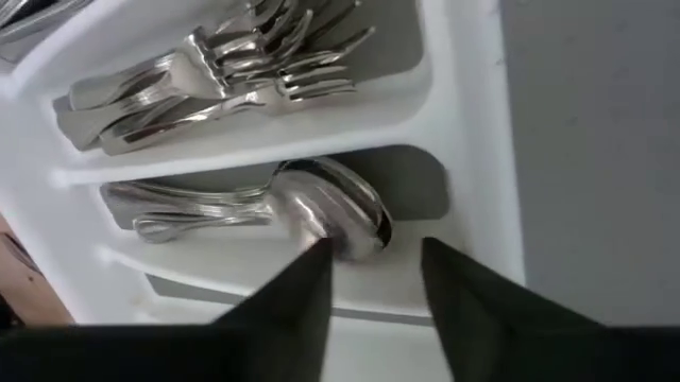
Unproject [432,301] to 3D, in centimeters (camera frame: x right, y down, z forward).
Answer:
(2.3, 2.8, 8.7)

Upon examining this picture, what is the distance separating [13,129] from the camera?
20.3 cm

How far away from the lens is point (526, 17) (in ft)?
0.320

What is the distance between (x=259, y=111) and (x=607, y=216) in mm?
131

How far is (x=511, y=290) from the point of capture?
2.87 inches

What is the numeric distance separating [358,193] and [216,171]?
8.2 cm

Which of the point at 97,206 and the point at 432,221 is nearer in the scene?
the point at 432,221

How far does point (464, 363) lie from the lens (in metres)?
0.072

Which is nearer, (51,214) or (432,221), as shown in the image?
(432,221)

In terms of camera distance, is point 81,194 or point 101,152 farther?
point 81,194

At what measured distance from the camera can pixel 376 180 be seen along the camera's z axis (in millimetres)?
139

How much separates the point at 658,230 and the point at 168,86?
181 millimetres

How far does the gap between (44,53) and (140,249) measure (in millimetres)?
117

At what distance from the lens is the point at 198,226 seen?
184mm

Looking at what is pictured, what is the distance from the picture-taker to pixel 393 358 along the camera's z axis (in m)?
0.162

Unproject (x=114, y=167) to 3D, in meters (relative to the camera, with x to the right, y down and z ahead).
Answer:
(-0.116, -0.013, 0.173)

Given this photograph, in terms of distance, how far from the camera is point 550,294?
0.131 metres

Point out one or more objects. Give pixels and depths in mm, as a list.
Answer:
- silver spoon [319,212]: 121 mm
